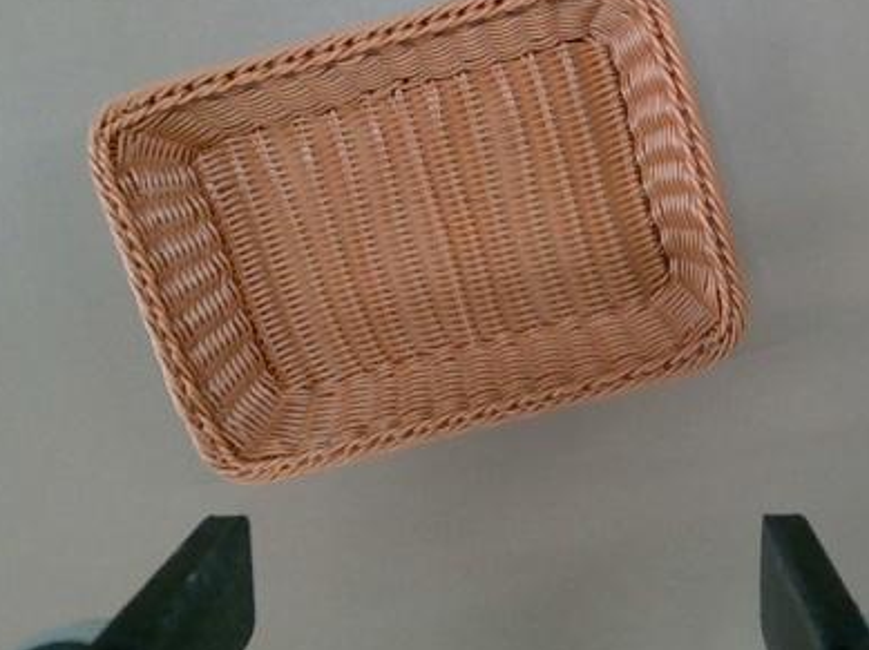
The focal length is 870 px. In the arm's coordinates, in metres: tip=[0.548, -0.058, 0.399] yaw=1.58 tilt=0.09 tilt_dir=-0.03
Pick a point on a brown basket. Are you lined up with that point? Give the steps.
Brown basket: pixel (430, 222)
Going straight down, the gripper lands at: (549, 199)
Offset right in the image ≈ -0.076 m
Offset up in the image ≈ -0.013 m
Image right, in the arm's axes = (cos(yaw), sin(yaw)) = (cos(1.58), sin(1.58)) = (-0.009, 1.000)
Image up, in the arm's axes = (-sin(yaw), cos(yaw)) = (-1.000, -0.009)
Move = offset right × image right + offset up × image up = -0.076 × (-0.009, 1.000) + (-0.013) × (-1.000, -0.009) = (0.014, -0.076) m
New position = tip + move = (0.548, -0.058) + (0.014, -0.076) = (0.562, -0.134) m
Length of the move = √(0.014² + (-0.076)²) = 0.077 m
Lined up (within 0.02 m)? 0.077 ≥ 0.02, so no
